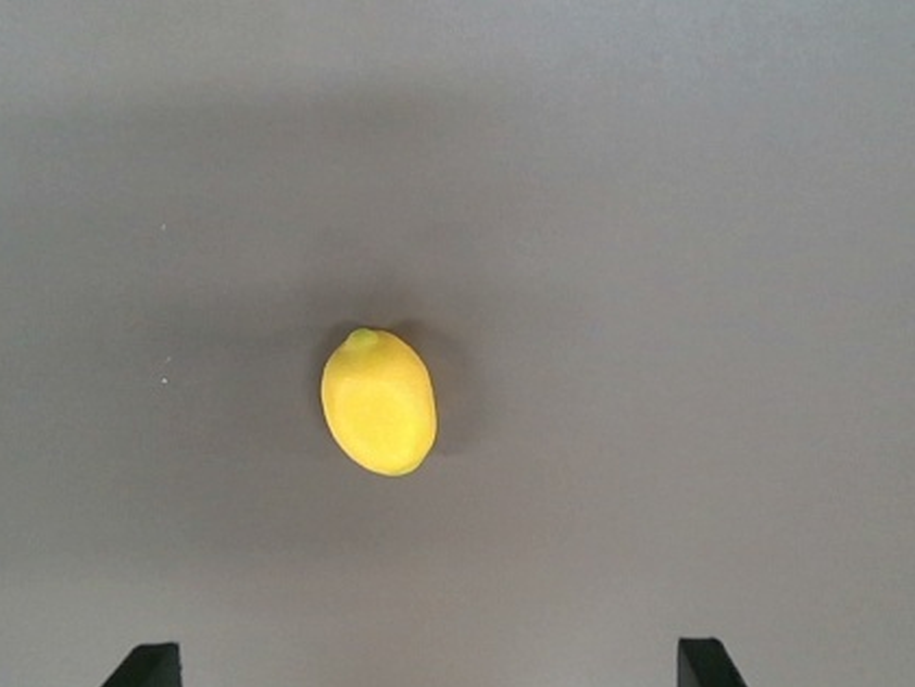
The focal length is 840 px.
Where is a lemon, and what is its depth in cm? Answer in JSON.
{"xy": [377, 383], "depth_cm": 46.6}
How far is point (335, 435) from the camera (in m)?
0.486
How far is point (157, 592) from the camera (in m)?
0.581
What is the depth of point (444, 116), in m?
0.468
